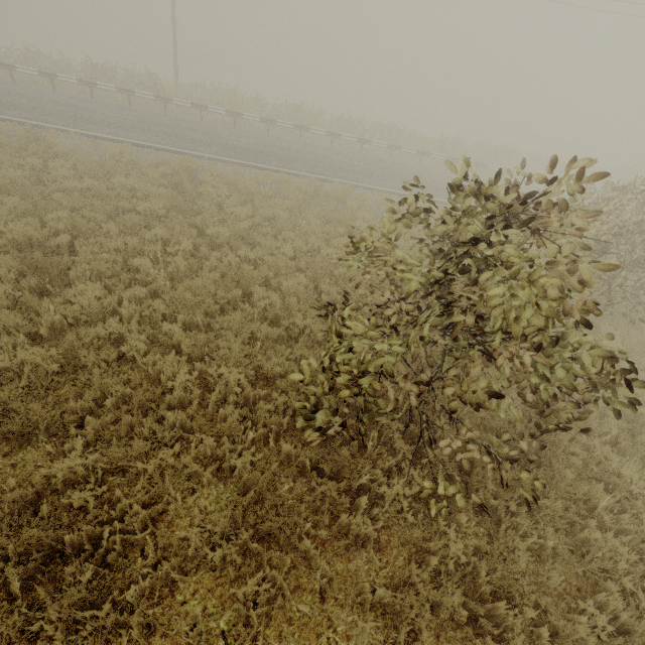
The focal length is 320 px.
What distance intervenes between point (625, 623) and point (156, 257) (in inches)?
372

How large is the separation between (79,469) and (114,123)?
16.9 meters

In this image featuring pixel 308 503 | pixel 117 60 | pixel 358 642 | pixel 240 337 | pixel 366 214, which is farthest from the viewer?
pixel 117 60

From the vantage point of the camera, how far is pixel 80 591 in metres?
2.82

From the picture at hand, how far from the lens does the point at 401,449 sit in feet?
14.8

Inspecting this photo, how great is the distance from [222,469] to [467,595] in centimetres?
318

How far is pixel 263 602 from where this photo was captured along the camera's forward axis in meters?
3.04

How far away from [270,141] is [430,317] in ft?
59.2

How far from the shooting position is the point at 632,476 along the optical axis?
475 centimetres

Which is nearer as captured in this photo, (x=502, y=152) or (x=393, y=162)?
(x=393, y=162)

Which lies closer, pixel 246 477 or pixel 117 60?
pixel 246 477

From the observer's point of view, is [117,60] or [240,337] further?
[117,60]

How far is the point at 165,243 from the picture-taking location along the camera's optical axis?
25.6 ft

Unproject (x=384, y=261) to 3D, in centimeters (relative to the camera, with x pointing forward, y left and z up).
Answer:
(373, -72, 70)

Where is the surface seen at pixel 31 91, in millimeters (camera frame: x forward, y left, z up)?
(16594, 14960, 11901)

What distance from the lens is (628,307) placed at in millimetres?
9305

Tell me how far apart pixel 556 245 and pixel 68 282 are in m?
7.97

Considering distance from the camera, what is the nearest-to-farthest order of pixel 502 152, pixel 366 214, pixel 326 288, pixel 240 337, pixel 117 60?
pixel 240 337, pixel 326 288, pixel 366 214, pixel 502 152, pixel 117 60

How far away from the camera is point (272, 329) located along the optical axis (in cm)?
647

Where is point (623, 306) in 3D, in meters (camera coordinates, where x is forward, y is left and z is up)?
(9.58, -8.93, 0.46)

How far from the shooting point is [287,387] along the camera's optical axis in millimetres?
4855

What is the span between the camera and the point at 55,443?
13.2ft

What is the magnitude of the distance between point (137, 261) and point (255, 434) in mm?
4655
